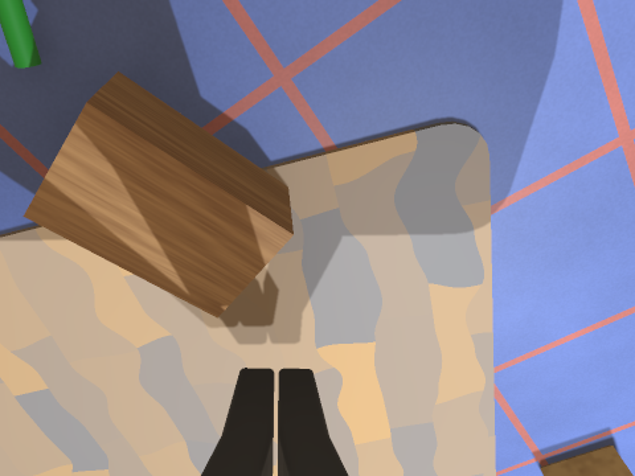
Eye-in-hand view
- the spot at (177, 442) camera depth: 162 mm
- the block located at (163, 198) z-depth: 88 mm
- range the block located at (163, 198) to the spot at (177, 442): 110 mm
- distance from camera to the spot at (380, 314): 138 mm
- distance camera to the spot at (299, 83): 102 mm
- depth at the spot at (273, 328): 137 mm
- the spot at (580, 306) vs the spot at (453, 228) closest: the spot at (453, 228)
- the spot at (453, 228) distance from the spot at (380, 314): 32 mm
